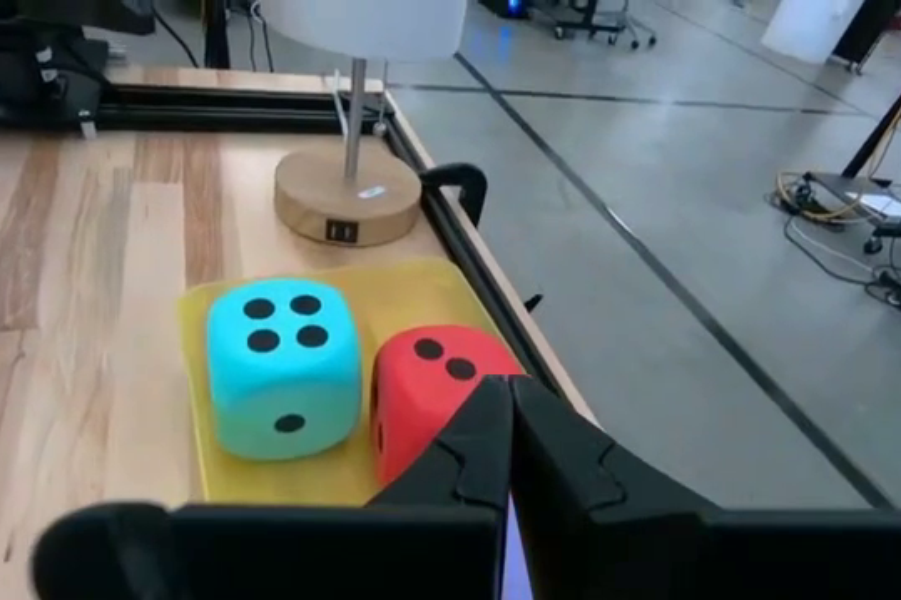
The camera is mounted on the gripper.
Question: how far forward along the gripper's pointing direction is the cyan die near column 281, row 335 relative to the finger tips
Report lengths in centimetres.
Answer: ~17.4cm

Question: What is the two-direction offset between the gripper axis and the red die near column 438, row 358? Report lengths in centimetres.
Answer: 2.1cm to the left / 8.1cm down

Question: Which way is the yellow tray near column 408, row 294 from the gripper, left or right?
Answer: Left

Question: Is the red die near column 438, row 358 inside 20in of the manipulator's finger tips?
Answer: Yep

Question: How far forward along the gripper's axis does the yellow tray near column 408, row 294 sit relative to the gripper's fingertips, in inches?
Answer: ~12.9in

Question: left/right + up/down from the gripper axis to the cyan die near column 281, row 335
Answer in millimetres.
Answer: 106mm to the left / 65mm down

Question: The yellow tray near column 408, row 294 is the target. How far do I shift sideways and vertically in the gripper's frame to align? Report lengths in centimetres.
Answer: 5.2cm to the left / 9.7cm down

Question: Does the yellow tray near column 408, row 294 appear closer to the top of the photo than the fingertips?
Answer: Yep

